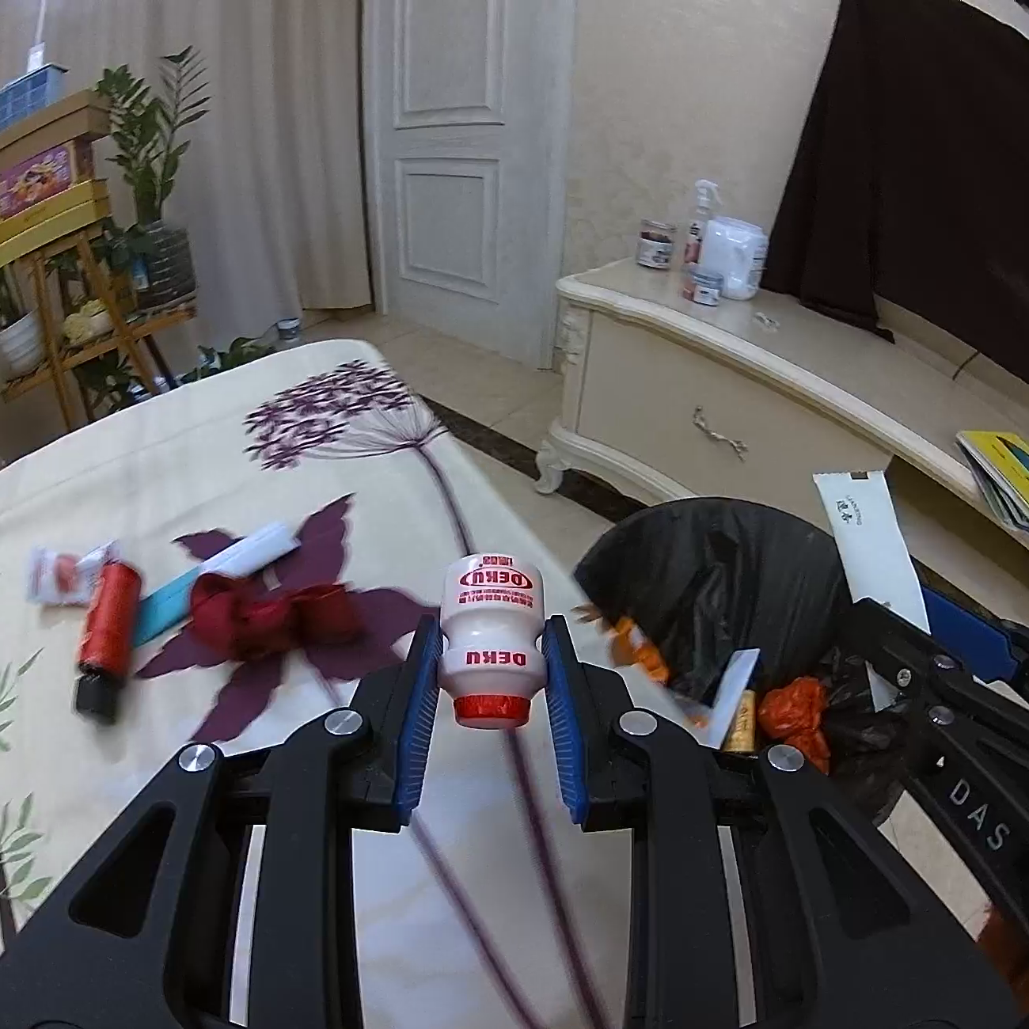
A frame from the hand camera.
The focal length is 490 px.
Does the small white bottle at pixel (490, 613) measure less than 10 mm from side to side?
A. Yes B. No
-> B.
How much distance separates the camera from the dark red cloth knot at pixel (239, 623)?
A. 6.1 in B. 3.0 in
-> A.
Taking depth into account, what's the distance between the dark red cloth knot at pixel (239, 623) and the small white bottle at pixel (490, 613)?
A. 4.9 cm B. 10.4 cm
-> B.
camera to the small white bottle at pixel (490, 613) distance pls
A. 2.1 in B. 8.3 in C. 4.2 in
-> C.
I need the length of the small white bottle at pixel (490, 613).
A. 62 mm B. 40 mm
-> B.
